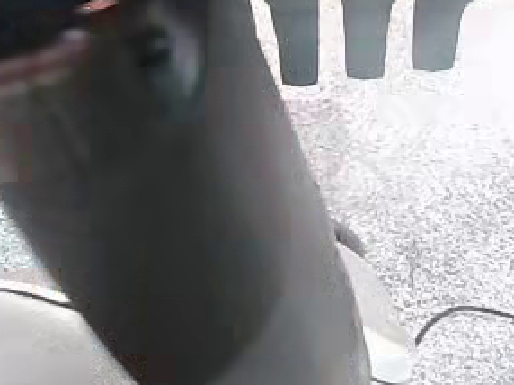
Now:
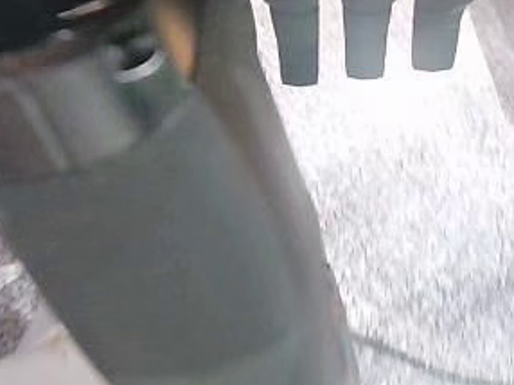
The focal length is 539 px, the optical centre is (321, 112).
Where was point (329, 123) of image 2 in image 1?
[478, 118]
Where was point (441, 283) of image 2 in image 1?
out of view
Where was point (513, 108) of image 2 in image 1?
out of view
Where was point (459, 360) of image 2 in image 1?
out of view
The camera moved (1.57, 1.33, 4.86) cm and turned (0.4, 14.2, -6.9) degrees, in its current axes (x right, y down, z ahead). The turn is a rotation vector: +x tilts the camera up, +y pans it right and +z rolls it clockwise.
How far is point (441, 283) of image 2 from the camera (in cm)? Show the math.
Match in image 1: out of view, so can't triangulate
Estimated depth ≈ 60.7 cm
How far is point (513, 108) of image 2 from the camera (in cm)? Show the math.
Match in image 1: out of view, so can't triangulate
Estimated depth ≈ 66.0 cm
